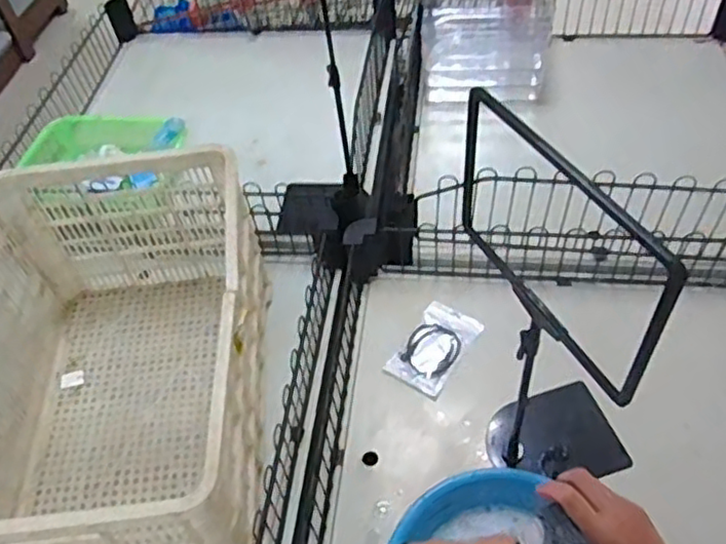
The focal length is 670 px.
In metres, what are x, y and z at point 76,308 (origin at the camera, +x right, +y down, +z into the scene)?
(-0.566, 0.072, 1.325)

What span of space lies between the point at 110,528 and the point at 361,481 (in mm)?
399

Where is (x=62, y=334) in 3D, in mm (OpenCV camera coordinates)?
(-559, 116, 1247)

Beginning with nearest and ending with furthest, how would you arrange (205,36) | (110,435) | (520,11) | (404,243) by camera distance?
1. (110,435)
2. (404,243)
3. (520,11)
4. (205,36)

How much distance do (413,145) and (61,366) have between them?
901mm

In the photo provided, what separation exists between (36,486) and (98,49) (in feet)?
4.288

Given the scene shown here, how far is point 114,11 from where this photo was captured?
1.932m

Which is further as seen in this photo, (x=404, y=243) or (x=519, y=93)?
(x=519, y=93)

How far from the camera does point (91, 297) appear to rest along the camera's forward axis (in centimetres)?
134.1

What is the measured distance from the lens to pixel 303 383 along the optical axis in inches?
43.82

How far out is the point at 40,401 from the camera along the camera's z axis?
1.159m

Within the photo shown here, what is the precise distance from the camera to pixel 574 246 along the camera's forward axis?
4.015 ft

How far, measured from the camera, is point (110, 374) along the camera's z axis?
120.8 cm

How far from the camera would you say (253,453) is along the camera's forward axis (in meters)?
0.976

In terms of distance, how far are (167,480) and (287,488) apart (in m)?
0.197

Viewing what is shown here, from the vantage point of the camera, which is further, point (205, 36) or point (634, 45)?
point (205, 36)

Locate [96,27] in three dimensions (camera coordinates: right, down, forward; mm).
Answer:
(-742, -680, 1865)

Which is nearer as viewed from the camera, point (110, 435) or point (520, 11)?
point (110, 435)

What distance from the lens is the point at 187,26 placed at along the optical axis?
2.004 meters

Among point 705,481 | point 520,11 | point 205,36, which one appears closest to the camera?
point 705,481

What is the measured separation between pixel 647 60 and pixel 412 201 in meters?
0.919

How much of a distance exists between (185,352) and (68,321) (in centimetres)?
26.7

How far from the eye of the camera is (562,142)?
5.693 feet
